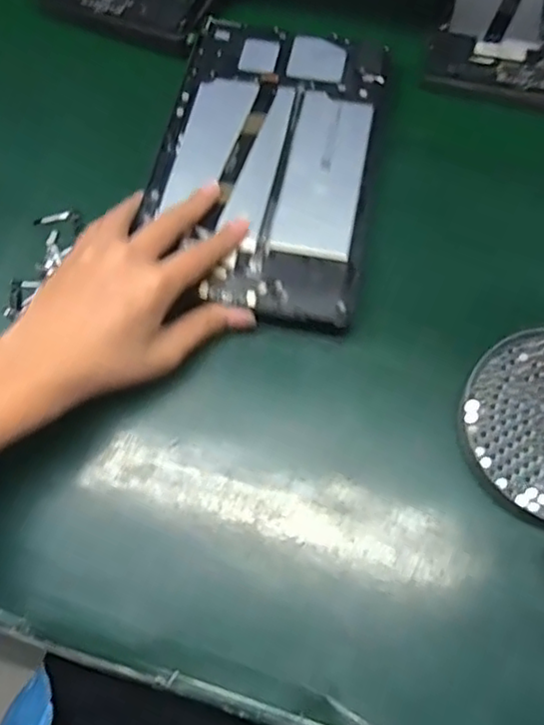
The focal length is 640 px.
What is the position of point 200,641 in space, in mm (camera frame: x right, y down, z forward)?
(-39, 151, 364)

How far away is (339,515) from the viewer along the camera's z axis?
0.38 m

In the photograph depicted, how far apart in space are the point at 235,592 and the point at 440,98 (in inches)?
15.49

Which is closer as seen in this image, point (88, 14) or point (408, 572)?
point (408, 572)

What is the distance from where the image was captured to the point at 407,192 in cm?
51.1

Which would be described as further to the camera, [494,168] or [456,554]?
[494,168]

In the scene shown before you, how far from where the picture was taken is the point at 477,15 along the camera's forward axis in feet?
1.64

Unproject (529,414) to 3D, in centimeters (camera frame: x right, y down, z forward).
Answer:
(15.2, 3.0, 38.4)

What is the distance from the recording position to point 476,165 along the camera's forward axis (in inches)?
19.68

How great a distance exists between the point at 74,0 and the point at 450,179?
1.161 ft

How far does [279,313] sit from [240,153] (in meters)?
0.13

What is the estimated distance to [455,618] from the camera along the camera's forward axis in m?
0.36

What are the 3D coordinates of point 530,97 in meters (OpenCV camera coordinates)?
(0.200, -0.205, 0.477)

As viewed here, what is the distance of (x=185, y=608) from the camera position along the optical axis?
1.214ft

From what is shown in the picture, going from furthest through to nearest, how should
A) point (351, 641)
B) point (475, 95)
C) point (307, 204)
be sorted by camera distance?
point (475, 95), point (307, 204), point (351, 641)

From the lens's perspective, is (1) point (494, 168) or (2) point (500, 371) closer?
(2) point (500, 371)

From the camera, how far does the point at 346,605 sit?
1.200ft

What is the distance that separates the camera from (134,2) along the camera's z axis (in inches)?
19.94

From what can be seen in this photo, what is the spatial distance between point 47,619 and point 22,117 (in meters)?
0.56

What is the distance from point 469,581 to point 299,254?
0.21 metres

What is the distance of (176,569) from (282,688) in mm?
83

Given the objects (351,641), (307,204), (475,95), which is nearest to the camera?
(351,641)

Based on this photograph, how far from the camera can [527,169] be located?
0.49 metres
